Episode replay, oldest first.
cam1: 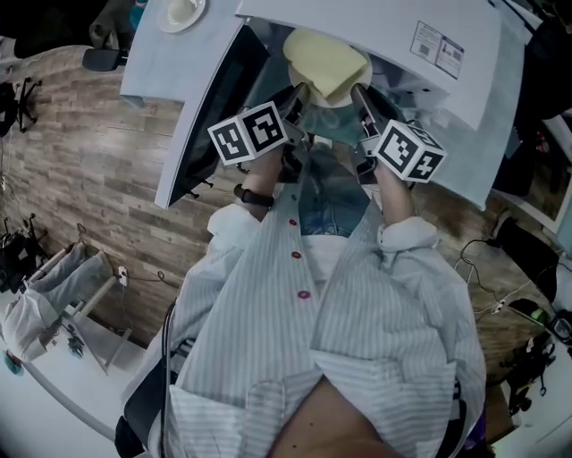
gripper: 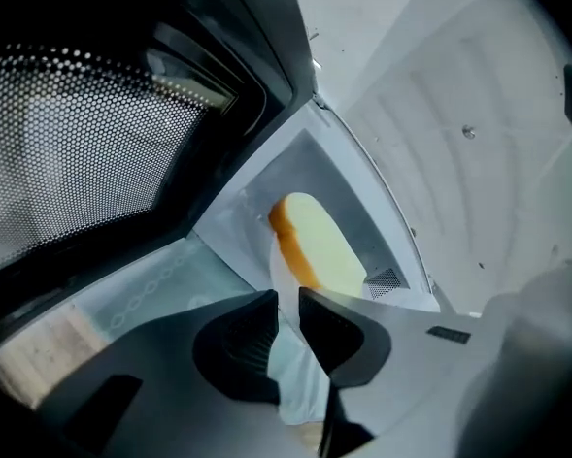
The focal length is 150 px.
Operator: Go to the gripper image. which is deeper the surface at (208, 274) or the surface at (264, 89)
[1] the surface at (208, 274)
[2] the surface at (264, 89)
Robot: [1] the surface at (208, 274)
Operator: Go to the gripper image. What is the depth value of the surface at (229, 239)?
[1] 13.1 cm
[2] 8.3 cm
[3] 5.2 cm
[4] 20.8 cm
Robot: [4] 20.8 cm
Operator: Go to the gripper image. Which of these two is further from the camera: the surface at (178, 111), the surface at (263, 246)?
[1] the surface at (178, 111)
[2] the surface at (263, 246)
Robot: [2] the surface at (263, 246)
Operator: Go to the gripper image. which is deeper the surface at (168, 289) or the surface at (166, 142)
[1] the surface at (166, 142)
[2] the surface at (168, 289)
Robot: [2] the surface at (168, 289)
